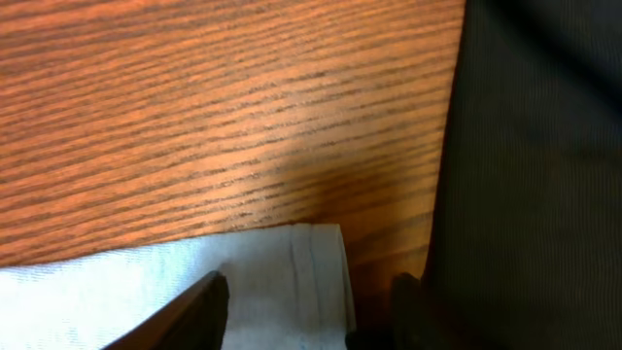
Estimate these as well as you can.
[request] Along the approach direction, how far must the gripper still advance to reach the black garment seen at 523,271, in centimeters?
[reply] 0.6 centimeters
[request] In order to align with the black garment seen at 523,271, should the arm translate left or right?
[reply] right
